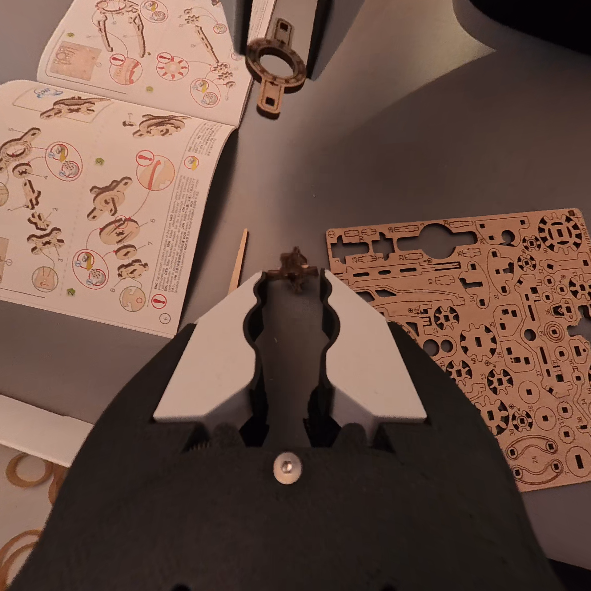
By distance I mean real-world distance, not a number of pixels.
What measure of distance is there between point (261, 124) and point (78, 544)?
0.695 ft

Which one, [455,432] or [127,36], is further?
[127,36]

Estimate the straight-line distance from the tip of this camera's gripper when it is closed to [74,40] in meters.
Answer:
0.229

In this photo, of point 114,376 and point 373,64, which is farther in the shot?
point 373,64

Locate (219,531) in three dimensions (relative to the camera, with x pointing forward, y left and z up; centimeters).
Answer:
(4.2, 1.3, -4.0)

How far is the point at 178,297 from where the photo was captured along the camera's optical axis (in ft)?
0.482

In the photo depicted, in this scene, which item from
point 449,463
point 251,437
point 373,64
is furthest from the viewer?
point 373,64

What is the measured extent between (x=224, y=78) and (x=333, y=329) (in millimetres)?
197

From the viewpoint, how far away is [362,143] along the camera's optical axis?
0.581ft

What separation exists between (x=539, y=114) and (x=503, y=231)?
105mm

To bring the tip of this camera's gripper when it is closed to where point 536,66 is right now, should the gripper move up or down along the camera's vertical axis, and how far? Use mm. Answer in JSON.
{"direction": "up", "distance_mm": 168}

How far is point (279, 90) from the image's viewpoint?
9.5 cm

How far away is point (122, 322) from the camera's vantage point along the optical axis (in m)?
0.146

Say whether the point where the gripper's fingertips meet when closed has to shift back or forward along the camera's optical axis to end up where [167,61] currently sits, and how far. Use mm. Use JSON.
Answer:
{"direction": "forward", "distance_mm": 24}

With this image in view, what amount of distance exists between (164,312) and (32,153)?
12.0 centimetres

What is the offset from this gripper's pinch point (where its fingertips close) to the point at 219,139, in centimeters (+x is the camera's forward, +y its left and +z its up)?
(0.2, 4.7, 8.3)

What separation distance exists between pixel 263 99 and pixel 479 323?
16.8cm

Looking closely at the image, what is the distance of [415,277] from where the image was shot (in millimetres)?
159

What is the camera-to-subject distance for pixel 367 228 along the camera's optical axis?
0.534ft

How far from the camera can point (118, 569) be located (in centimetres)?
3.9

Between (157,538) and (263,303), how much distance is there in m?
0.094

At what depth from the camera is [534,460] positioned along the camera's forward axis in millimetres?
142

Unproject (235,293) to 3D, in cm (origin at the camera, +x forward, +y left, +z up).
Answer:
(11.2, 2.7, 0.1)

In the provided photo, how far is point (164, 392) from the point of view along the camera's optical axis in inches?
2.74

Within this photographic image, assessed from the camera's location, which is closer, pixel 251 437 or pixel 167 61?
pixel 251 437

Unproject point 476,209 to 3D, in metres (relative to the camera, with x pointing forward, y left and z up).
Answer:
(0.172, -0.126, 0.060)

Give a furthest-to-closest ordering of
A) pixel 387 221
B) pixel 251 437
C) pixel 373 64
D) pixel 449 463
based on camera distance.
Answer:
pixel 373 64 > pixel 387 221 > pixel 251 437 > pixel 449 463
